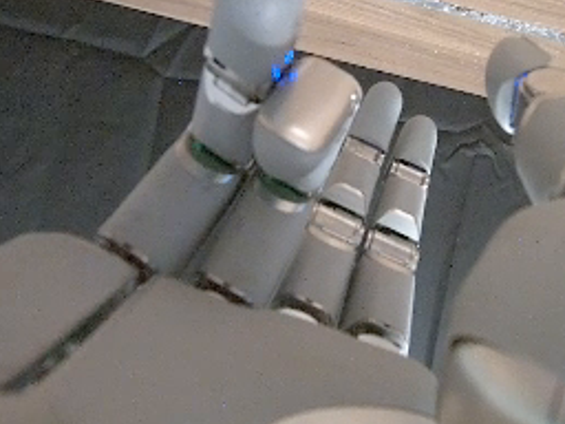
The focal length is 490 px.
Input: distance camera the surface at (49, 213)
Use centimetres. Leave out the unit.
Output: 60.9
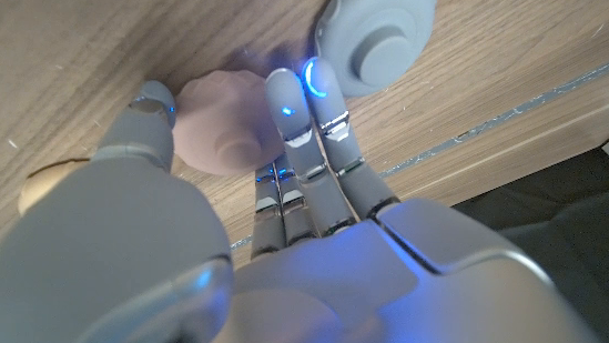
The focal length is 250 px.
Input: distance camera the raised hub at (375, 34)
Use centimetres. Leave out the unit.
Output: 11.5
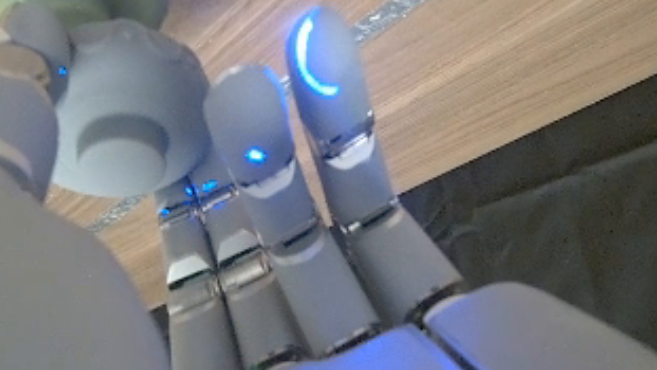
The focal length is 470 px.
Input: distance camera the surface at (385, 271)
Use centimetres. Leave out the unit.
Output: 10.2
